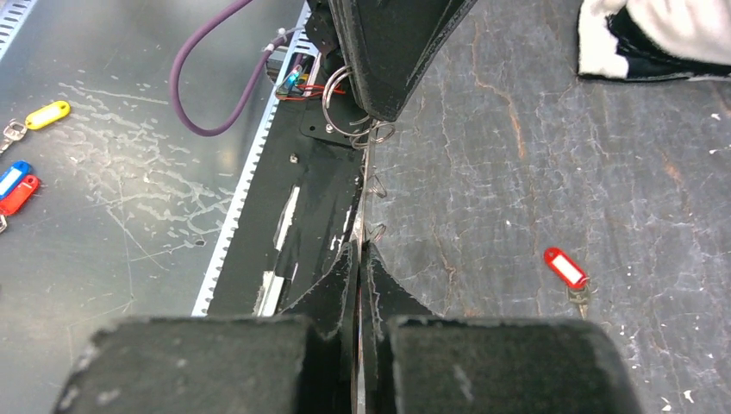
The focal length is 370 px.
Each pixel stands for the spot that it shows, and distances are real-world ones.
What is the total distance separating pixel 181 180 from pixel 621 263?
18.76 inches

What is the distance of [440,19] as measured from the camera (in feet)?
0.368

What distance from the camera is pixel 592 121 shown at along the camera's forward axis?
0.430 m

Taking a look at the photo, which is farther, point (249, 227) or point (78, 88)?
point (78, 88)

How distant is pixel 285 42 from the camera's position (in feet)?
1.505

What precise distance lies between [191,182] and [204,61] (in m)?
0.157

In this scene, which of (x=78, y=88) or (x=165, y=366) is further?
(x=78, y=88)

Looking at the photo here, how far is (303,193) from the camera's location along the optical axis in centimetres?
40.3

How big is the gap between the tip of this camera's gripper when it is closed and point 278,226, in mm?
257

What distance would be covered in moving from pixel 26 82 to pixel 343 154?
1.285ft

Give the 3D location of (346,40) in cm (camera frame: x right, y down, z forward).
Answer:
(-0.5, -5.2, 11.6)

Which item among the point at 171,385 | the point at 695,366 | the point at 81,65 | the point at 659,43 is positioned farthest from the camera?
the point at 81,65

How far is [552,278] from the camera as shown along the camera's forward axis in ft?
1.246

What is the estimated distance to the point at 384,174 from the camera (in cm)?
41.2

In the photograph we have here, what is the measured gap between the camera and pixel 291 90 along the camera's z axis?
0.432 metres

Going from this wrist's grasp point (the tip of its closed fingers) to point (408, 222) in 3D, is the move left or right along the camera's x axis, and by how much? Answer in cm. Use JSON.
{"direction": "right", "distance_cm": 4.9}

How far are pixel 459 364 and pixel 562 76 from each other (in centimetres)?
50.7

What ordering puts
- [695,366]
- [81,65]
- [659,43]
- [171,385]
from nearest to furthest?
[171,385] < [695,366] < [659,43] < [81,65]

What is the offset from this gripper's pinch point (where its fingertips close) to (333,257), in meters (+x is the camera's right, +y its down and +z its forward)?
(-0.030, 0.034, 0.236)

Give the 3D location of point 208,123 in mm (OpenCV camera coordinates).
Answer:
(-179, -97, 428)

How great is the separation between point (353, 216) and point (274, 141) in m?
0.124

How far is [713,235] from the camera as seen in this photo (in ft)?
1.287

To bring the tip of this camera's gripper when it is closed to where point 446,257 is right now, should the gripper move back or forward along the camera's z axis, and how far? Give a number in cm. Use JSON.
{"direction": "forward", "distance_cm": 23.7}

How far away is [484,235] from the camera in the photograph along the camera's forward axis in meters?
0.393

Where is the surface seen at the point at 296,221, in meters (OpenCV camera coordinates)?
(-0.070, 0.014, 0.394)

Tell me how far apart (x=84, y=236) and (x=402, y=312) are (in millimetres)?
434

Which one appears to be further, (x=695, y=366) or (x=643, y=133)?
(x=643, y=133)
